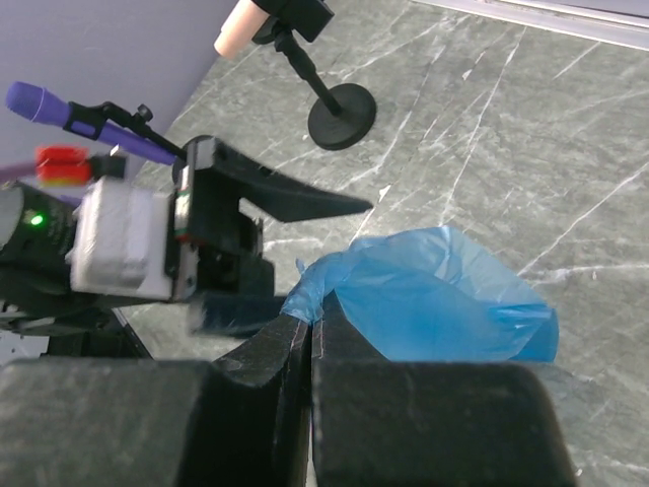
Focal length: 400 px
- The surface at (93, 143) — depth? Round it.
- Around 76 cm
- Estimate the camera's range to the surface at (342, 117). Round it.
- Around 59 cm
- Is the surface at (276, 225) at a shallower depth than the surface at (583, 139)? Return a boolean.
- False
- Compared with the surface at (593, 39), is the surface at (152, 422) closer to the camera? Return a boolean.
- True
- Please estimate how far the surface at (93, 143) lies from the surface at (593, 39). Round it.
- Around 83 cm
- Find the depth of the surface at (630, 385). Round it.
- Around 37 cm
